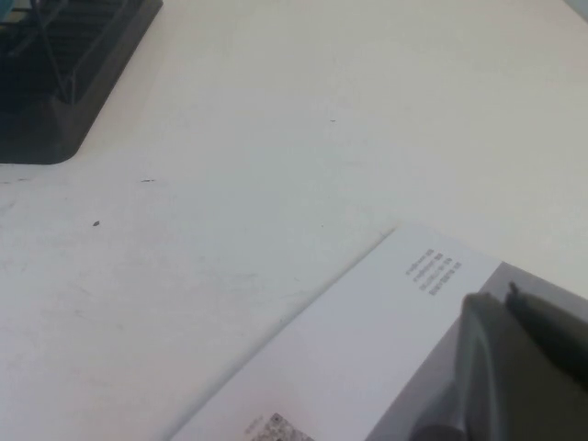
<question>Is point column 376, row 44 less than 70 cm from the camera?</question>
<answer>yes</answer>
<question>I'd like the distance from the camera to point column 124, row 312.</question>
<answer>around 27.4 cm</answer>
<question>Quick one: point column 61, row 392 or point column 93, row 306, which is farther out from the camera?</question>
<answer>point column 93, row 306</answer>
